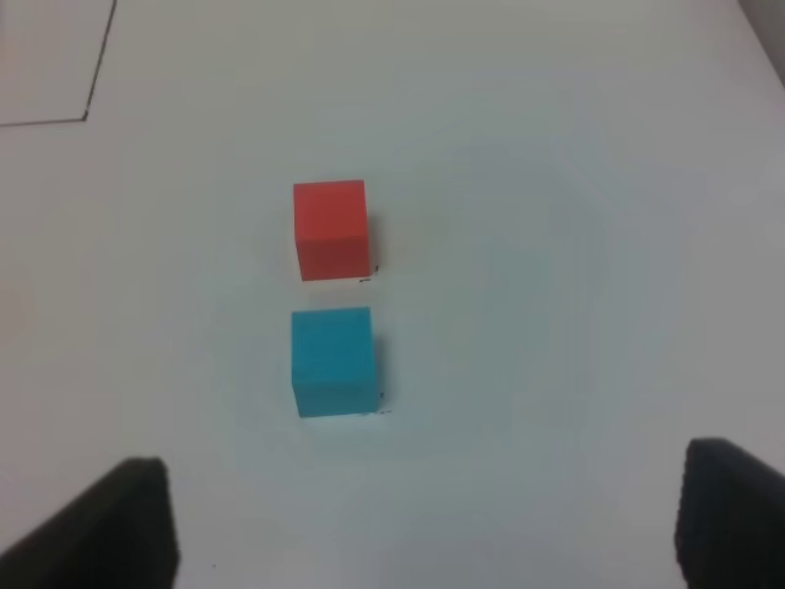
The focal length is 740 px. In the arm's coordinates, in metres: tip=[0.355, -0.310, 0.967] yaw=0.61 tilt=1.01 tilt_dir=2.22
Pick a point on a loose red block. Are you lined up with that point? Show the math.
Loose red block: at (333, 228)
Going straight down, the gripper lands: below the image
Offset right in the image ≈ -0.047 m
Offset up in the image ≈ 0.221 m
Image right, in the arm's axes = (cos(yaw), sin(yaw)) = (cos(0.61), sin(0.61)) = (0.820, 0.573)
Image up, in the arm's axes = (-sin(yaw), cos(yaw)) = (-0.573, 0.820)
Move = offset right · image right + offset up · image up = -0.047 · (0.820, 0.573) + 0.221 · (-0.573, 0.820) = (-0.165, 0.154) m
Target = tip + move = (0.355, -0.310) + (-0.165, 0.154) = (0.190, -0.156) m
Length of the move = √((-0.165)² + 0.154²) = 0.226 m
Lined up (within 0.02 m)? 0.226 ≥ 0.02, so no
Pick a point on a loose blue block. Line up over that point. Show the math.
Loose blue block: at (333, 358)
Going straight down, the gripper lands: below the image
Offset right in the image ≈ -0.044 m
Offset up in the image ≈ 0.139 m
Image right, in the arm's axes = (cos(yaw), sin(yaw)) = (cos(0.61), sin(0.61)) = (0.820, 0.573)
Image up, in the arm's axes = (-sin(yaw), cos(yaw)) = (-0.573, 0.820)
Move = offset right · image right + offset up · image up = -0.044 · (0.820, 0.573) + 0.139 · (-0.573, 0.820) = (-0.116, 0.089) m
Target = tip + move = (0.355, -0.310) + (-0.116, 0.089) = (0.239, -0.221) m
Length of the move = √((-0.116)² + 0.089²) = 0.146 m
Lined up to begin with (within 0.02 m)? 0.146 ≥ 0.02, so no
